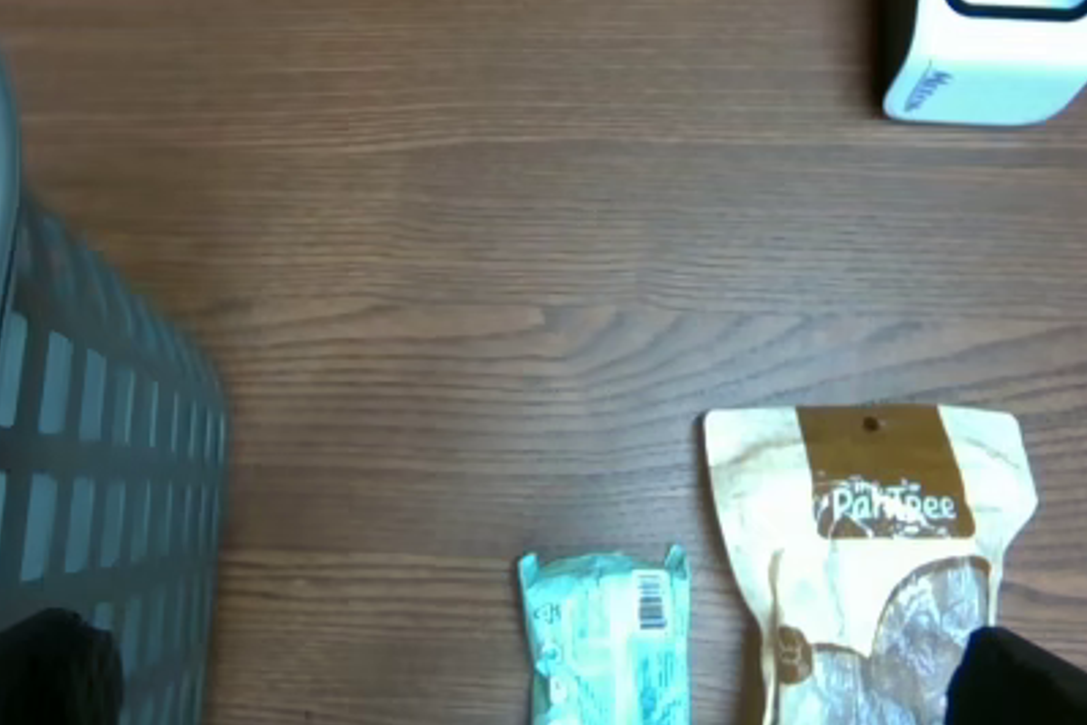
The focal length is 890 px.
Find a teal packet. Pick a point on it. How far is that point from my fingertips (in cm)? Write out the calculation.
Where the fingertips would meet: at (518, 666), depth ~ 9.5 cm
Teal packet: at (606, 603), depth ~ 39.5 cm
Ahead = object depth - fingertip depth = 39.5 - 9.5 = 30.0 cm
Right of the fingertips ~ 3.6 cm
Down from the fingertips ~ 7.8 cm
Distance = sqrt(ahead**2 + right**2 + down**2) = sqrt(30.0**2 + 3.6**2 + 7.8**2) = 31.2 cm
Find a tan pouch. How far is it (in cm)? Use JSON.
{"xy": [878, 497], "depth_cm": 39.0}
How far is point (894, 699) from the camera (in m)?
0.369
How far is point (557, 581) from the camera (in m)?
0.399
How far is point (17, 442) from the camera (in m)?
0.199
